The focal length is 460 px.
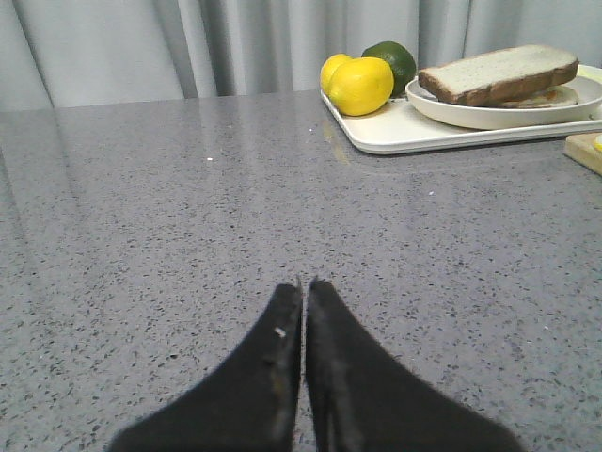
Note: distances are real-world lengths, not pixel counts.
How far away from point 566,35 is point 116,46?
2.210 feet

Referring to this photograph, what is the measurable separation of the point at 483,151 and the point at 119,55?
1.667ft

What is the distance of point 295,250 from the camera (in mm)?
281

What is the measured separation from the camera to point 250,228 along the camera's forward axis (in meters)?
0.312

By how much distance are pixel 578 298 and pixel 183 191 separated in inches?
11.05

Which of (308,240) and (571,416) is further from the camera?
(308,240)

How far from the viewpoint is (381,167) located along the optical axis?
39.3cm

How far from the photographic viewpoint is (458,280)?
0.794 ft

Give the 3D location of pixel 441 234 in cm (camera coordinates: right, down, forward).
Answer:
(8.6, 1.8, 28.4)

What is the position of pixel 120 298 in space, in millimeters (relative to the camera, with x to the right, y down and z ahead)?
(-98, 51, 251)

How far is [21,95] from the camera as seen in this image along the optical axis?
67.0cm

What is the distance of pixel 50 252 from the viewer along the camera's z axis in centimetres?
30.2

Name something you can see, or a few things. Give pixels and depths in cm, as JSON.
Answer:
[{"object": "tray", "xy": [423, 141], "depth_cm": 40.9}]

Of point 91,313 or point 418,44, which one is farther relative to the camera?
point 418,44

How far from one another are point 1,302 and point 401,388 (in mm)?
261

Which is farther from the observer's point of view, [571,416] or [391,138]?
[391,138]

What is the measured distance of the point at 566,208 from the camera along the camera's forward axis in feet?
0.991

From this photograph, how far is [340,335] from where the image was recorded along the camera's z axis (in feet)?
0.285
